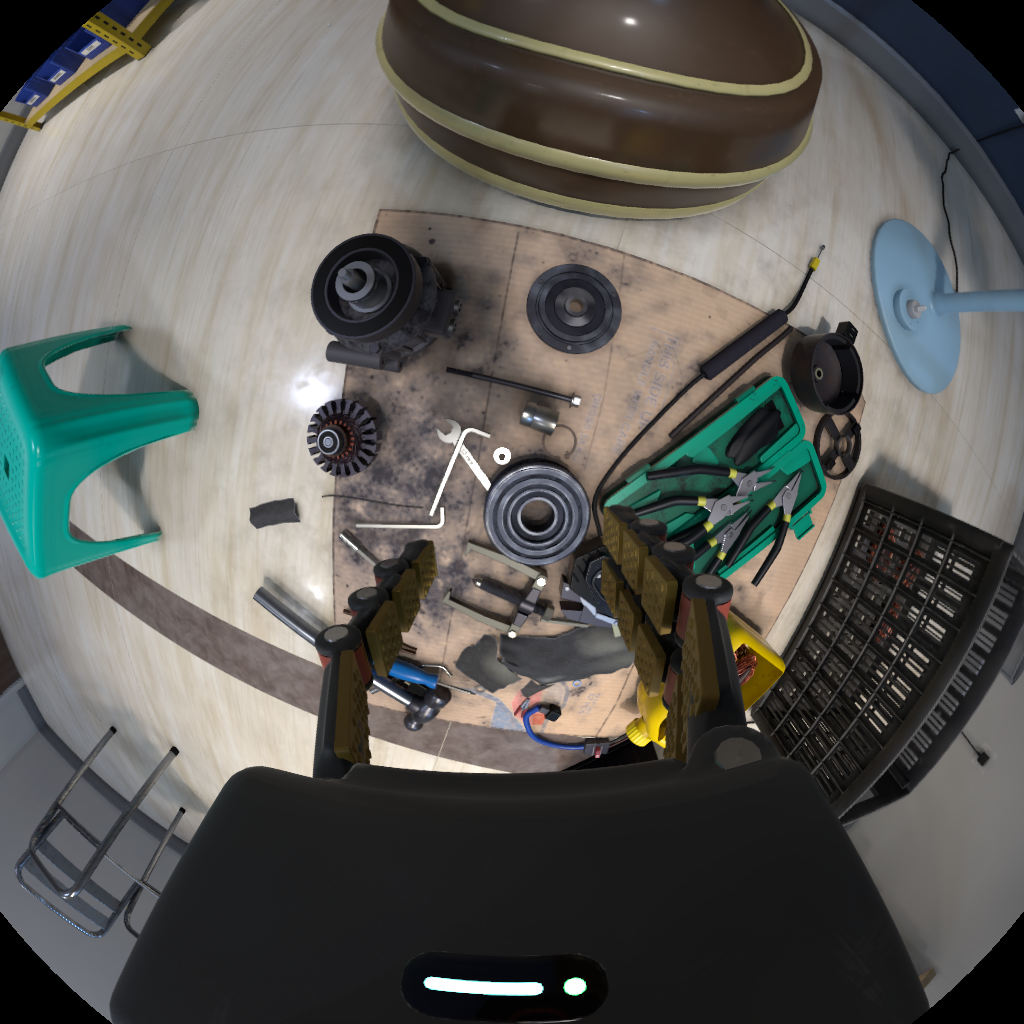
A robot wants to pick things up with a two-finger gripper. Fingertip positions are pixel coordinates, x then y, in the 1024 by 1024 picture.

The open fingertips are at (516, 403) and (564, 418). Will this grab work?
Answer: Yes

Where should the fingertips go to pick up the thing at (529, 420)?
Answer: [[530, 437], [546, 396]]

